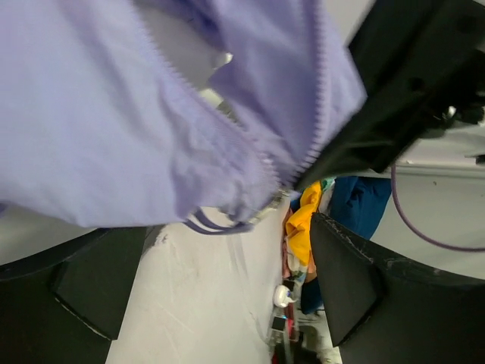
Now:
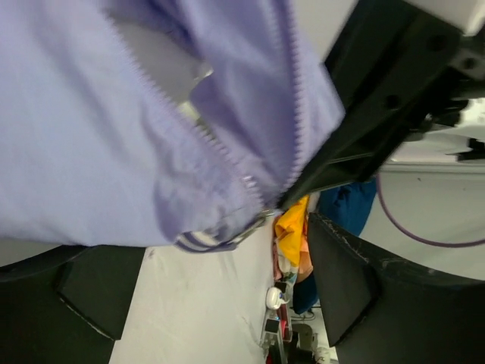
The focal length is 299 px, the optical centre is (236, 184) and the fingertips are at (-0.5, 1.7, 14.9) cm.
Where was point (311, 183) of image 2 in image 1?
[330, 166]
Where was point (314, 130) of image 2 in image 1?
[335, 110]
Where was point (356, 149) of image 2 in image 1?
[376, 135]
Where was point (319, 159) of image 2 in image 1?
[339, 141]
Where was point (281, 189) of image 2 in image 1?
[299, 169]
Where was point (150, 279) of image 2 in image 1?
[162, 263]
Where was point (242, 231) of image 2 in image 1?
[258, 211]
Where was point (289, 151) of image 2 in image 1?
[309, 129]
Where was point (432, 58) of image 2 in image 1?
[460, 39]
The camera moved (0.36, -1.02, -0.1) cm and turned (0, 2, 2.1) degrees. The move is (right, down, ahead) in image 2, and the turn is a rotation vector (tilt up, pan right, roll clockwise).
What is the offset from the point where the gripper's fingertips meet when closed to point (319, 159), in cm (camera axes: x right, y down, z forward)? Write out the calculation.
In image 1: (339, 141)
Lens distortion: small
With the camera's turn undone = (339, 141) rotated by (0, -2, -2.1) degrees = (326, 138)
Shift in y = 138 − 159 = -21 px
Pixels from centre = 138 − 184 = -46 px
Depth = (focal length × move down − pixels from centre × move ahead) / shift = (299 × (-1.02) − (-46) × (-0.1)) / (-21) = (-304.98 − 4.6) / (-21) = -309.58 / (-21) = 14.7 cm
Right of the camera = (x − centre x) × depth / focal length = (319 − 236) × 14.7 / 299 = 4.1 cm
Down from the camera = (y − centre y) × depth / focal length = (159 − 184) × 14.7 / 299 = -1.2 cm
From the fingertips = (right, down, depth) − fingertips = (4.1, -1.2, 14.7) − (-0.5, 1.7, 14.9) = (4.6, -2.9, -0.2) cm
Is that point where the fingertips would close? no
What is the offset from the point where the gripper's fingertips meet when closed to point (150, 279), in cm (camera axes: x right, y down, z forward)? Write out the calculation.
In image 1: (162, 263)
Lens distortion: small
With the camera's turn undone = (162, 263) rotated by (0, -2, -2.1) degrees = (154, 267)
Shift in y = 267 − 279 = -12 px
Pixels from centre = 267 − 184 = 83 px
Depth = (focal length × move down − pixels from centre × move ahead) / shift = (299 × (-1.02) − 83 × (-0.1)) / (-12) = (-304.98 − (-8.3)) / (-12) = -296.68 / (-12) = 24.7 cm
Right of the camera = (x − centre x) × depth / focal length = (150 − 236) × 24.7 / 299 = -7.1 cm
Down from the camera = (y − centre y) × depth / focal length = (279 − 184) × 24.7 / 299 = 7.8 cm
From the fingertips = (right, down, depth) − fingertips = (-7.1, 7.8, 24.7) − (-0.5, 1.7, 14.9) = (-6.6, 6.1, 9.8) cm
Is that point where the fingertips would close? no
